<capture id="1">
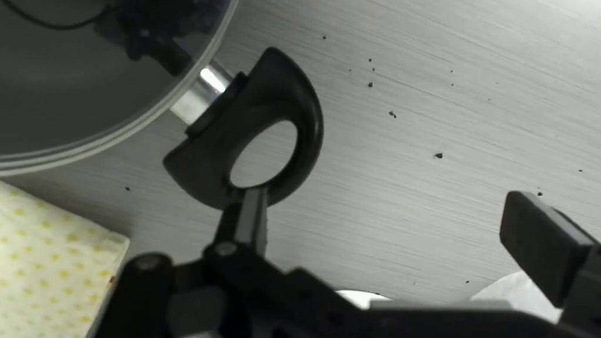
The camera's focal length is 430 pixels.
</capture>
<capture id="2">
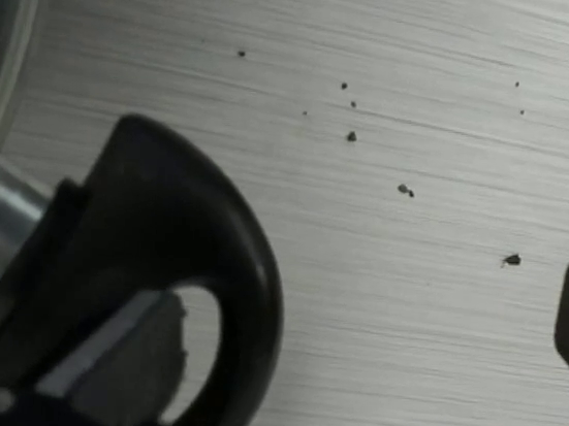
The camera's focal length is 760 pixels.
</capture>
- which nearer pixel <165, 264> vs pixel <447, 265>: pixel <165, 264>
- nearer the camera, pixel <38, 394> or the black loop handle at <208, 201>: pixel <38, 394>
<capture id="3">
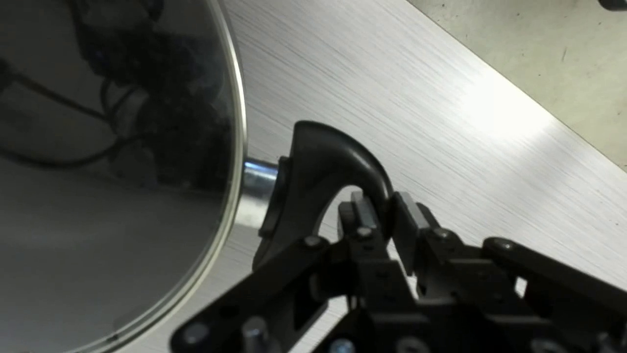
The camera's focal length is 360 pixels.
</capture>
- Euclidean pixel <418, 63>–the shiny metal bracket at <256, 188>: 6 inches
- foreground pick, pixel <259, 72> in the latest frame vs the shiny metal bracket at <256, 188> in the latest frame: the shiny metal bracket at <256, 188> in the latest frame
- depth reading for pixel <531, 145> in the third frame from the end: 14 inches
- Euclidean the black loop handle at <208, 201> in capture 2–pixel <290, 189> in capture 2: 5 inches
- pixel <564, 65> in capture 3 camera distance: 52 inches
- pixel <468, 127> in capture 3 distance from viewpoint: 11 inches
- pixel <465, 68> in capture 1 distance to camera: 12 inches
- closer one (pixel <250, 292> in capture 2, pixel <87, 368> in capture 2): pixel <87, 368> in capture 2
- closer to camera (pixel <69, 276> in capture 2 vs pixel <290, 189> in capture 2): pixel <69, 276> in capture 2
